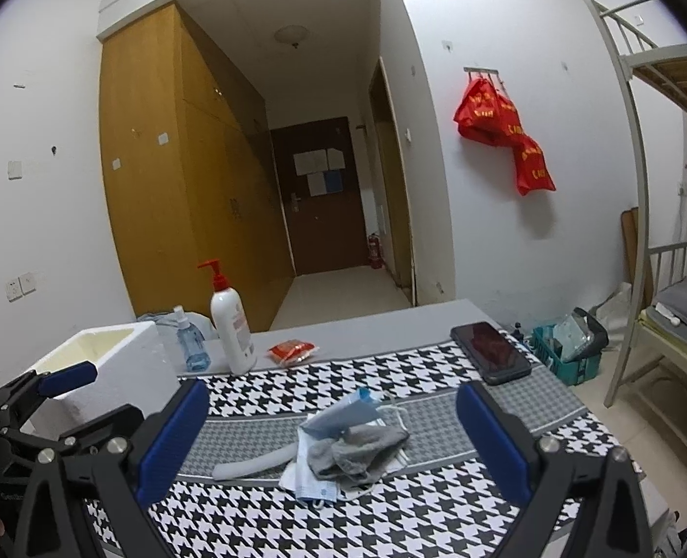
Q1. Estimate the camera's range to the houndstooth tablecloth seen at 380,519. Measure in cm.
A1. 19.8 centimeters

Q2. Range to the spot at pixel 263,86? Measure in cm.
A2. 308.8 centimeters

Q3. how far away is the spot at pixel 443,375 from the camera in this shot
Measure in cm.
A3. 39.6 centimeters

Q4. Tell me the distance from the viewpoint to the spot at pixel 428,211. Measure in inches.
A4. 64.9 inches

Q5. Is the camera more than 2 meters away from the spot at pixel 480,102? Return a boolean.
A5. false

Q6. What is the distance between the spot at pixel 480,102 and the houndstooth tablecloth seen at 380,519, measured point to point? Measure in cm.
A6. 147.5 centimeters

